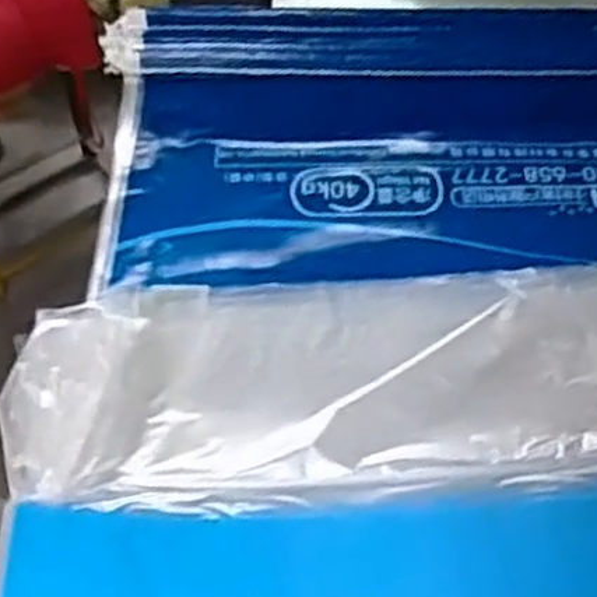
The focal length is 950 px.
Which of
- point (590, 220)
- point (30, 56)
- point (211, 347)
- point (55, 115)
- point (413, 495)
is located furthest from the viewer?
point (55, 115)

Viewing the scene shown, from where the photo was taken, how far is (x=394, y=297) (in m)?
0.82

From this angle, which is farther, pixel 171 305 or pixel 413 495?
pixel 171 305

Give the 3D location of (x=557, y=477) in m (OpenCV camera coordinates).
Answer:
(0.191, 0.132, 0.696)

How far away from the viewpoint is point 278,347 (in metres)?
0.79

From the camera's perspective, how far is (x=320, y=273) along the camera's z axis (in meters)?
0.86

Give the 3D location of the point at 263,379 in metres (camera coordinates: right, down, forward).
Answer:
(-0.028, 0.066, 0.773)

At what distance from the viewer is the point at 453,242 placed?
879 mm

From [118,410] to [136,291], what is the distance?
13.0cm

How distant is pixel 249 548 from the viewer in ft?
2.21

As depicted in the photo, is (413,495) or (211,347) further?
(211,347)

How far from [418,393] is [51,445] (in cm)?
28.9

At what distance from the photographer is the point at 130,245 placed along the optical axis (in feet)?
2.90

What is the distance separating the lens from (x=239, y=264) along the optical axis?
86.7 centimetres

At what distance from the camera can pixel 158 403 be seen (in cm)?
75.4

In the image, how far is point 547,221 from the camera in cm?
89.1

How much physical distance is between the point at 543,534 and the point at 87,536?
12.62 inches

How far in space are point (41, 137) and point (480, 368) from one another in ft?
5.24

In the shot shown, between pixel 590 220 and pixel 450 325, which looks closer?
pixel 450 325

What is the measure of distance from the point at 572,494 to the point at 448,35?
52.4cm

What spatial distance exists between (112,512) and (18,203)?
1.59 m

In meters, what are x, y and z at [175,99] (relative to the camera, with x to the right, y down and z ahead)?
(-0.126, -0.203, 1.004)

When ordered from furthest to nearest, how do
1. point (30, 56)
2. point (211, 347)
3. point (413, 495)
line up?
1. point (30, 56)
2. point (211, 347)
3. point (413, 495)
